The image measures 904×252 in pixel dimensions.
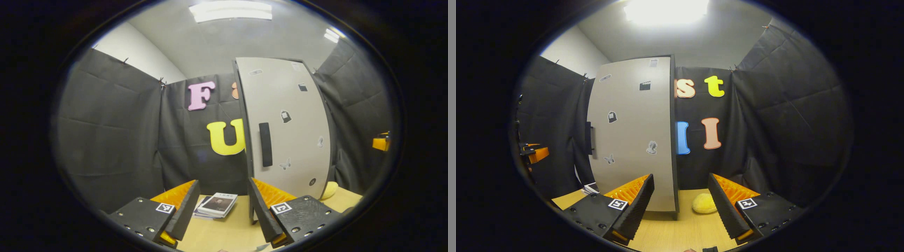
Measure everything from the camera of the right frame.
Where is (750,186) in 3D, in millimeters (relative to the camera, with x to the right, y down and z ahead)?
(689, 641, 804)

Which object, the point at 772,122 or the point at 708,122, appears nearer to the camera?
the point at 772,122

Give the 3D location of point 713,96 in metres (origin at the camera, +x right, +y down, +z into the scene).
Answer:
(0.362, -0.406, 1.145)

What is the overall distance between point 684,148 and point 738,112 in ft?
2.437

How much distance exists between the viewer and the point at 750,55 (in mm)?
698

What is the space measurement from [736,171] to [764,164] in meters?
0.391

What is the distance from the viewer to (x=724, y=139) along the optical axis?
1.099 meters

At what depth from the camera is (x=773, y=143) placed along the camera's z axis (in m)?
0.609

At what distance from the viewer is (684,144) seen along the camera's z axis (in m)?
0.954

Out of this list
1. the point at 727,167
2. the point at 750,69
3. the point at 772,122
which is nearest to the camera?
the point at 772,122

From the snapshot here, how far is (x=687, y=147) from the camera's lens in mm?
956

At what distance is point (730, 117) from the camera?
1.126m

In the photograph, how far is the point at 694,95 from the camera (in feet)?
3.670

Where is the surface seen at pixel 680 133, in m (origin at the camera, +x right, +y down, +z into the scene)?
(0.005, 0.046, 0.965)

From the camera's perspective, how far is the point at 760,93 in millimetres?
724

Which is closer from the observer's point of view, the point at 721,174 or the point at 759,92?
the point at 759,92

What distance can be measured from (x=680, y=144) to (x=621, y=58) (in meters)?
3.265

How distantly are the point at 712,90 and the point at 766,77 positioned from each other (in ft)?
2.127

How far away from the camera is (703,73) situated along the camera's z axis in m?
1.207

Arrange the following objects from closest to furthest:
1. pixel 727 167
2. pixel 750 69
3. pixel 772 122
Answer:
pixel 772 122, pixel 750 69, pixel 727 167

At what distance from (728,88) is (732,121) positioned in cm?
46.3

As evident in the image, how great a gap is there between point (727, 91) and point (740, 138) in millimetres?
628
